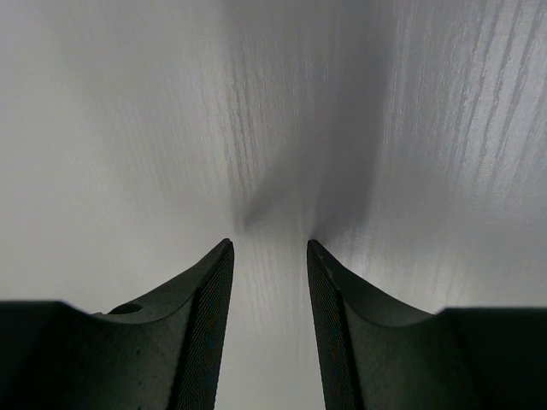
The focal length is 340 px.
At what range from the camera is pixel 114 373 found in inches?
1.83

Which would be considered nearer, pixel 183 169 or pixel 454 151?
pixel 454 151

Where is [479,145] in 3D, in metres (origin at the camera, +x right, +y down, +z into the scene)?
(0.065, -0.019, 0.105)

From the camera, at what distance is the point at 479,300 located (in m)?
0.14

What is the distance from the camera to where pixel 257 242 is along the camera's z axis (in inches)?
6.15

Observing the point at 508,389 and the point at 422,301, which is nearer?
the point at 508,389

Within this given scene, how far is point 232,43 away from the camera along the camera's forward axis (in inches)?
4.23

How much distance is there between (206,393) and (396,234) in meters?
0.09

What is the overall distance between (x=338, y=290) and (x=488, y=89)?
72 millimetres

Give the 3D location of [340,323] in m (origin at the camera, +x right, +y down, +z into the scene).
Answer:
(0.015, 0.026, 0.074)

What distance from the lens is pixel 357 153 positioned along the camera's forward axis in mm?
118

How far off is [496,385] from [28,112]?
7.28 inches

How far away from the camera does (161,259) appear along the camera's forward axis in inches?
7.27

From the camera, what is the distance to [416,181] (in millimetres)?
118

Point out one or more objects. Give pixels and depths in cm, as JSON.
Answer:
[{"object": "bare table", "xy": [128, 128], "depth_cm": 13.8}]

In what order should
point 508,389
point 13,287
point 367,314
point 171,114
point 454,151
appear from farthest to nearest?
point 13,287
point 171,114
point 454,151
point 367,314
point 508,389

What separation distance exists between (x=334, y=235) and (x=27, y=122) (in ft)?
0.49

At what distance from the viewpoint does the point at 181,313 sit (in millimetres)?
70
